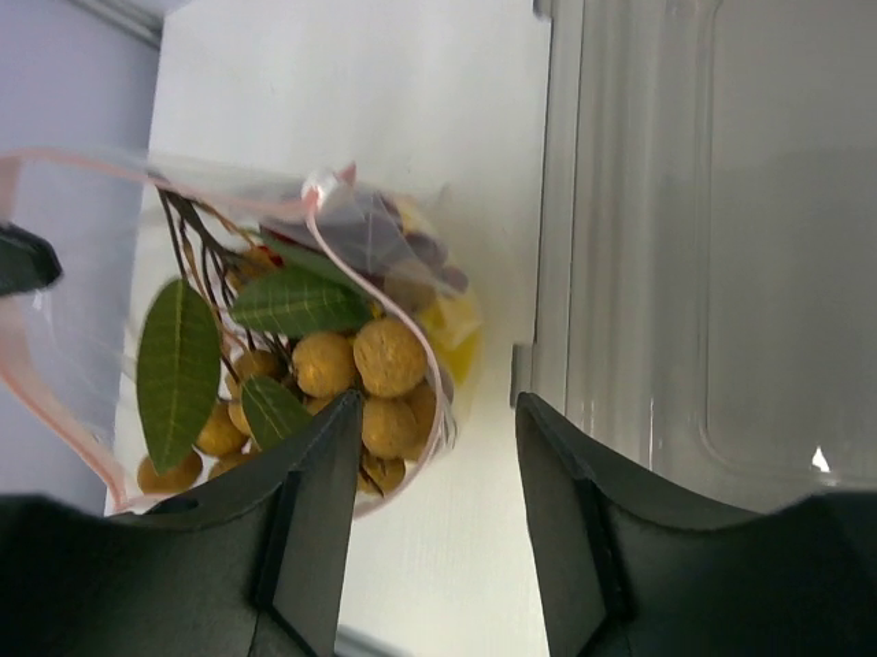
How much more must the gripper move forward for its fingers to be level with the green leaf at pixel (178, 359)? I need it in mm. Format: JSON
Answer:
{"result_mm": 31}
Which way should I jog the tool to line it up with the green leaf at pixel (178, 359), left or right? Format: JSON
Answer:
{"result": "left"}
